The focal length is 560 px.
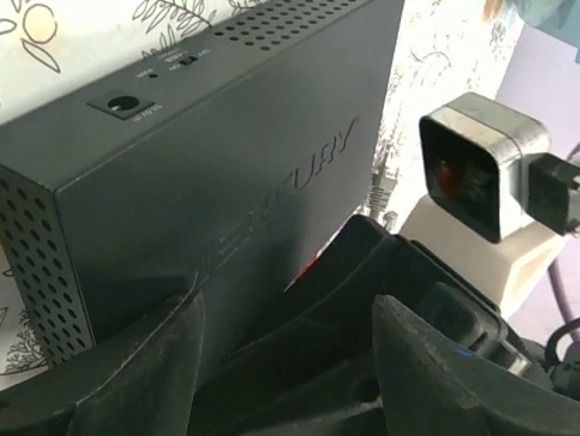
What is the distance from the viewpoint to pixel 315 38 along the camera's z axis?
0.522 feet

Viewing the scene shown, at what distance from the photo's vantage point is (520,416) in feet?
0.222

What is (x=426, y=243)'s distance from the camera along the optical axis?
0.731 feet

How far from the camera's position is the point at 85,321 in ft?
0.387

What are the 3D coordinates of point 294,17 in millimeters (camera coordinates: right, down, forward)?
(1, -59, 164)

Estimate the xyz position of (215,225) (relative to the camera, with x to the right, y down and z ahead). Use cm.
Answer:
(-2.0, 0.2, 14.9)

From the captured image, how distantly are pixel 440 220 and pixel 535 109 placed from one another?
579 millimetres

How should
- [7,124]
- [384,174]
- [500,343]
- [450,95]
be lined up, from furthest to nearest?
[450,95] > [384,174] > [500,343] > [7,124]

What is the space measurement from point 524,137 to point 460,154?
21 millimetres

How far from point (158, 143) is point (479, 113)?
121 mm

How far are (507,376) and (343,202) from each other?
149 mm

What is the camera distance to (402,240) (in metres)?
0.208

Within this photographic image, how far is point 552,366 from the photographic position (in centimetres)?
23.9

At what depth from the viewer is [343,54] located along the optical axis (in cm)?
18.0

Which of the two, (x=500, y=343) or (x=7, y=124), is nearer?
(x=7, y=124)

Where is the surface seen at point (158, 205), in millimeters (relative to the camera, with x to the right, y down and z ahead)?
(-29, -3, 124)

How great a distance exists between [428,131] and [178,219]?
10.7 cm

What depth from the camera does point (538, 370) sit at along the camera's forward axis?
20.6 cm

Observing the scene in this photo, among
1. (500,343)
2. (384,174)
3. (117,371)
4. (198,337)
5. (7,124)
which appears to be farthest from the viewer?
(384,174)

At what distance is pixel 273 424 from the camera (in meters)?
0.168

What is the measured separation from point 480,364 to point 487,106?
12.3cm

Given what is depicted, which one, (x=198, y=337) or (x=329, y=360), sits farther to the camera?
(x=329, y=360)

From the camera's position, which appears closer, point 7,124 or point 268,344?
point 7,124
